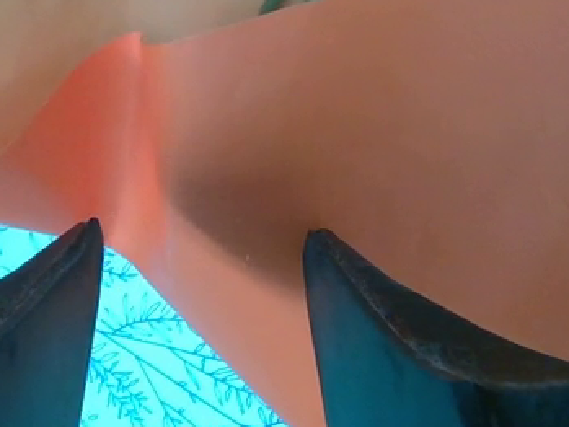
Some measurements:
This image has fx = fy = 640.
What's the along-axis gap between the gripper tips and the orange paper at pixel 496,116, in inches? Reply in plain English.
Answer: Along where the gripper points, the separation between its tips and the orange paper at pixel 496,116 is 1.3 in.
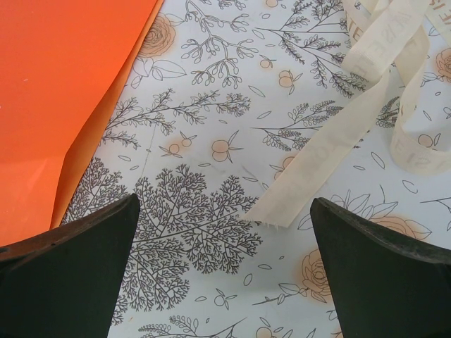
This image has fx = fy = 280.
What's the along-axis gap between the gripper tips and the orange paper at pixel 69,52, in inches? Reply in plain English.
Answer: Along where the gripper points, the separation between its tips and the orange paper at pixel 69,52 is 4.4 in.
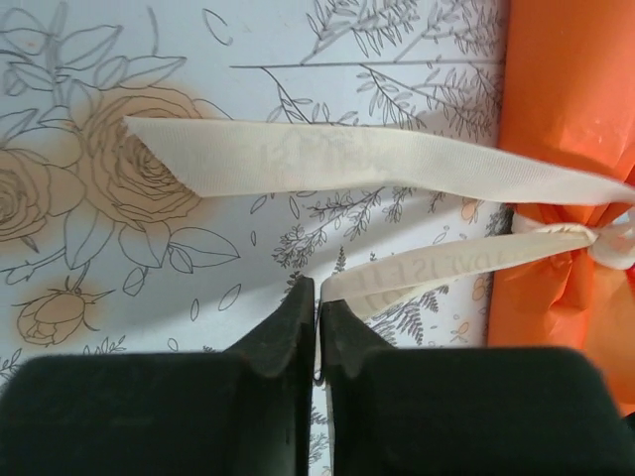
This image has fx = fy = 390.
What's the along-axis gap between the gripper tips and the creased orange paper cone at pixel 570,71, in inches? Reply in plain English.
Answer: Along where the gripper points, the separation between its tips and the creased orange paper cone at pixel 570,71 is 2.7 in.
